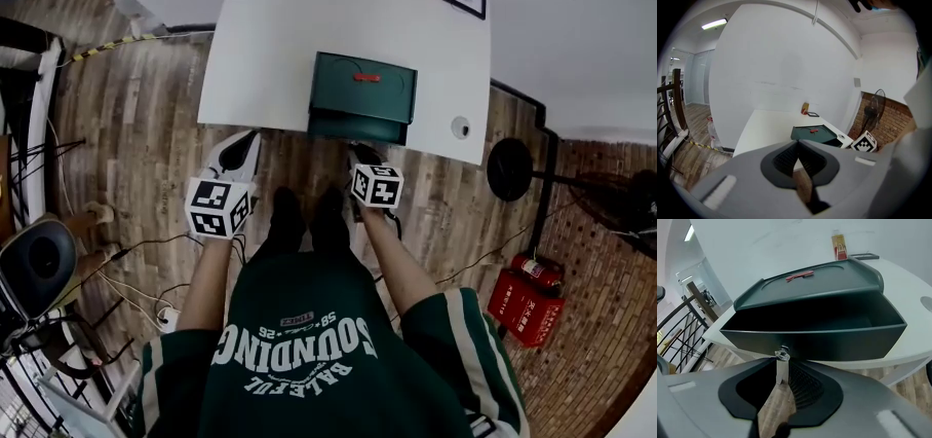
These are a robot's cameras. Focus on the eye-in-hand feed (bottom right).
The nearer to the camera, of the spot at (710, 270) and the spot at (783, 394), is the spot at (783, 394).
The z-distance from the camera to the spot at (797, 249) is 449 mm.
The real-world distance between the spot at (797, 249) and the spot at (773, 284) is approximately 469 mm.
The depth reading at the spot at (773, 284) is 193 mm.
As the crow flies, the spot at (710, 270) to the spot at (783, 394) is 4799 mm.
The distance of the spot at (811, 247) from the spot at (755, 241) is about 389 mm.
